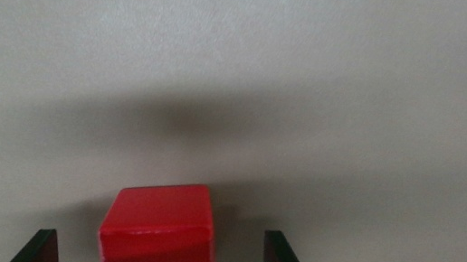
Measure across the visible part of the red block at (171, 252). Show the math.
Actual size ≈ 4.7 cm
Edges: (101, 255), (212, 251)
Size in the image = √((212 − 101)² + (255 − 251)²) = 111 px
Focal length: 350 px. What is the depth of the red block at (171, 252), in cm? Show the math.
Depth = focal length × actual size ÷ size in the image = 350 × 4.7 ÷ 111 = 14.8 cm
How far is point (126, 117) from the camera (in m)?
0.190
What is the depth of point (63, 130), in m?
0.192
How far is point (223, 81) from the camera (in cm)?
18.7
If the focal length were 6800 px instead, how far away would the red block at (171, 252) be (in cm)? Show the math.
Depth = focal length × actual size ÷ size in the image = 6800 × 4.7 ÷ 111 = 287.9 cm
